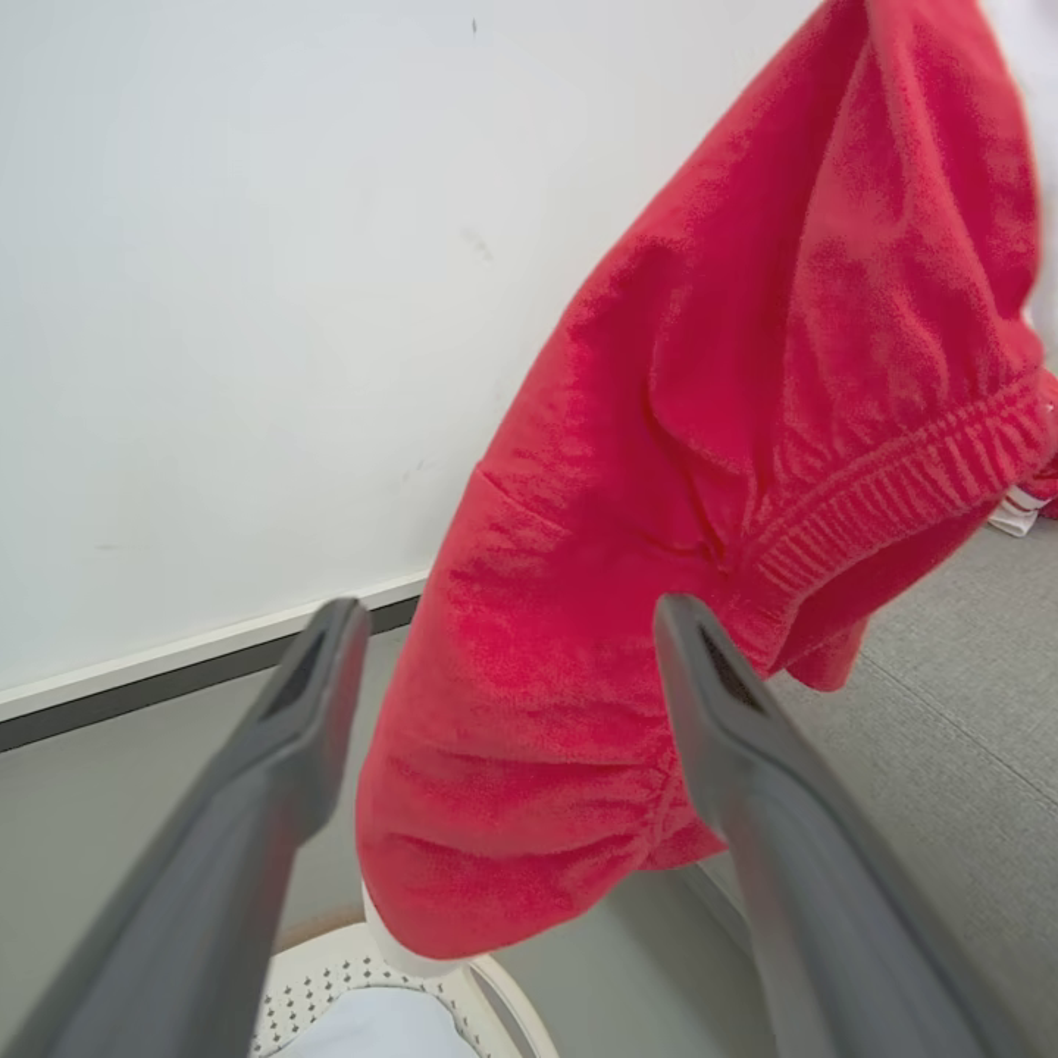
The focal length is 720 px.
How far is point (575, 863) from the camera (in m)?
0.175
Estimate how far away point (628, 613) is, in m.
0.158
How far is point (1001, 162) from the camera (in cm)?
10.7
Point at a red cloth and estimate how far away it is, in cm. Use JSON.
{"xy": [778, 428], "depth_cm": 13.4}
